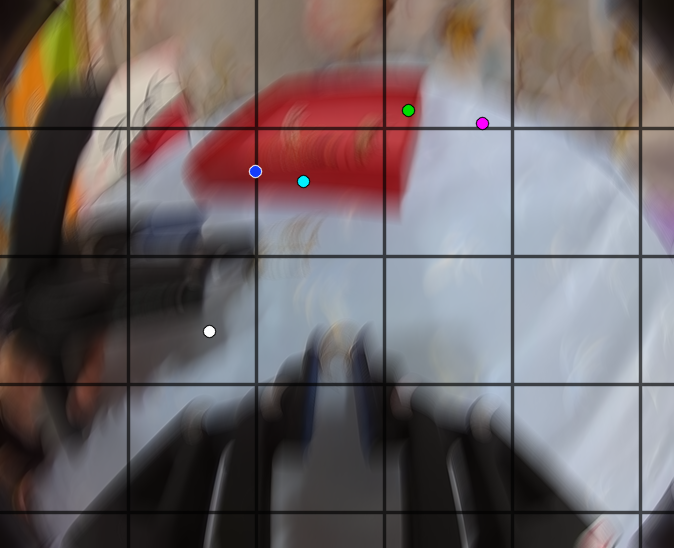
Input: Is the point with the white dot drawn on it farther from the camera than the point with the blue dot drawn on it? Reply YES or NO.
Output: NO
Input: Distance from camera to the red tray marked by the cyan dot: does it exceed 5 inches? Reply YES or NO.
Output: YES
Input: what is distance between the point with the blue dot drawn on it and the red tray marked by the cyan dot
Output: 2.0 inches
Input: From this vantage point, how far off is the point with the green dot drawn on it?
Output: 12.1 inches
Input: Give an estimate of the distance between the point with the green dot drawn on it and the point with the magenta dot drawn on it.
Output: 4.3 inches
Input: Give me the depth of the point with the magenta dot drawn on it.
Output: 10.2 inches
